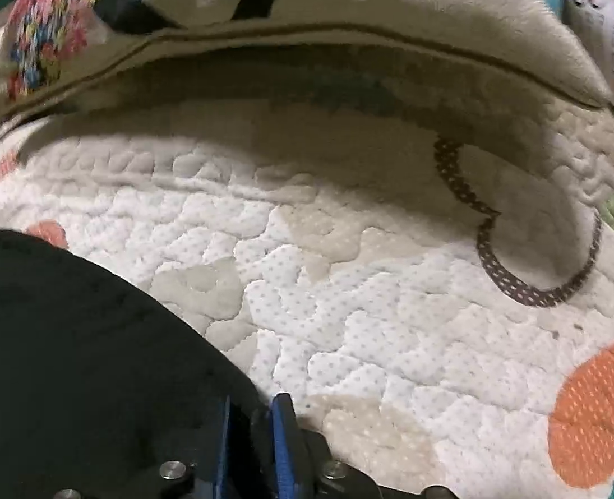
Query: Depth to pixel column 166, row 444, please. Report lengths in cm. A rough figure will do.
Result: 10 cm
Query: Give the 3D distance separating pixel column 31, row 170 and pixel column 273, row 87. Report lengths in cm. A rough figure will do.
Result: 18 cm
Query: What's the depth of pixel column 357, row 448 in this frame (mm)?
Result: 112 mm
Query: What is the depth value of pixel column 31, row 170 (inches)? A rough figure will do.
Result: 8 in
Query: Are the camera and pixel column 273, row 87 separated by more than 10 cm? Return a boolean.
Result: true
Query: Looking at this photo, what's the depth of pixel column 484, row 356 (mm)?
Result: 131 mm
